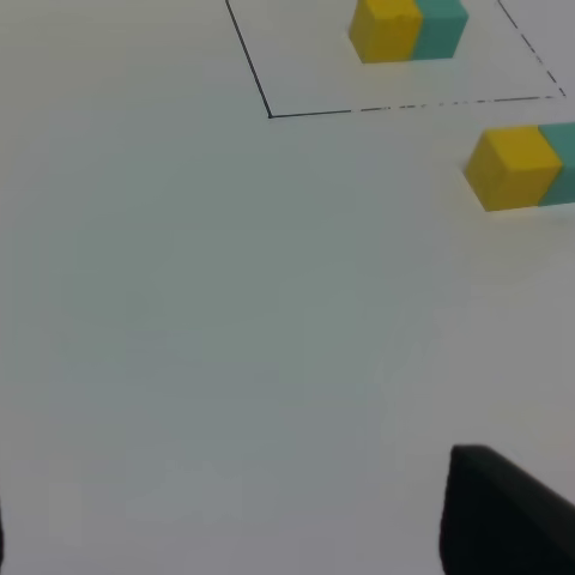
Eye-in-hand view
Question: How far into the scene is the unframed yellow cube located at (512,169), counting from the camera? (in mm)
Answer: 454

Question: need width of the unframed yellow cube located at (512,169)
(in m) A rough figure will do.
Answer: 0.06

